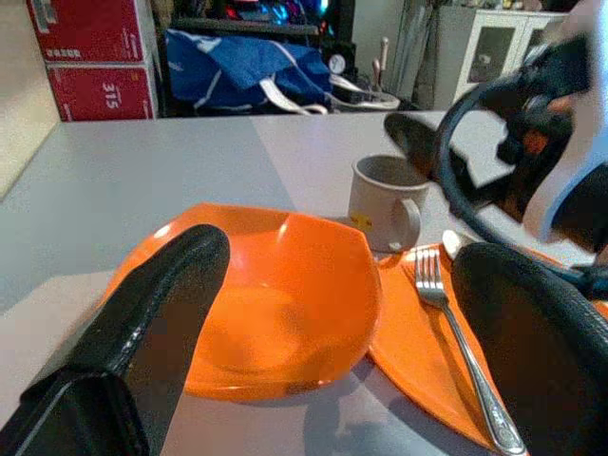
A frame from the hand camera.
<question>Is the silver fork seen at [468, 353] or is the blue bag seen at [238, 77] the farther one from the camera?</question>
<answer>The blue bag.</answer>
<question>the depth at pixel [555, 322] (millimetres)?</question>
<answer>67 millimeters.</answer>
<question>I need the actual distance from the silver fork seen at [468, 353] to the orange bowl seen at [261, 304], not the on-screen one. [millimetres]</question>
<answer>161 millimeters.</answer>
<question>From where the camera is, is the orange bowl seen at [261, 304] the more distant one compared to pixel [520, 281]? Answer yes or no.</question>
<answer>Yes.</answer>
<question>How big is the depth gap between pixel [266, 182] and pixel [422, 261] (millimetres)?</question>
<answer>153 millimeters.</answer>
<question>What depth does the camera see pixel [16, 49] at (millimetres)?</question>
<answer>530 millimeters.</answer>
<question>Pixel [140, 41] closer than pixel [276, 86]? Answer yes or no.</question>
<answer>Yes.</answer>
